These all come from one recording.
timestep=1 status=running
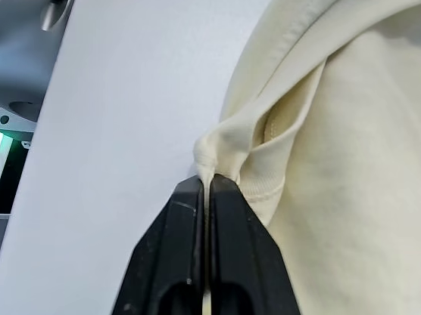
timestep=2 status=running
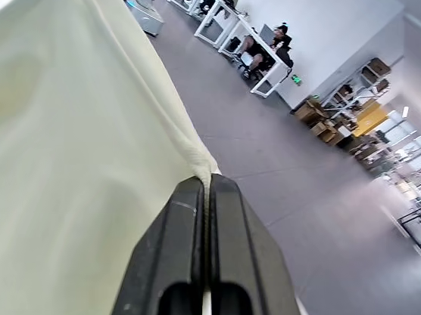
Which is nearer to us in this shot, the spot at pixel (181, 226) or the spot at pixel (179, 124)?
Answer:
the spot at pixel (181, 226)
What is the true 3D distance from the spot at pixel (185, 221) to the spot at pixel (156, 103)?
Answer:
6 cm
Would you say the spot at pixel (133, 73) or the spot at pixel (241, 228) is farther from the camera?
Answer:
the spot at pixel (133, 73)
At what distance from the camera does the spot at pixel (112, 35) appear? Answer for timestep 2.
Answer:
13 cm
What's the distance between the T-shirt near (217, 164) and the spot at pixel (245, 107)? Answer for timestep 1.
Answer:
3 cm
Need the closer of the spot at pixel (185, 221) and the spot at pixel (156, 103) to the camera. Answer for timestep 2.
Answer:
the spot at pixel (185, 221)
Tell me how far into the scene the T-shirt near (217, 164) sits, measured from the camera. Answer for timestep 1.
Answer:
9 cm
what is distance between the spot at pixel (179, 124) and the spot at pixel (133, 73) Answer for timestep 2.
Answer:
4 cm
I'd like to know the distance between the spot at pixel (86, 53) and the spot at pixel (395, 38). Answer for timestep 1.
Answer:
14 cm
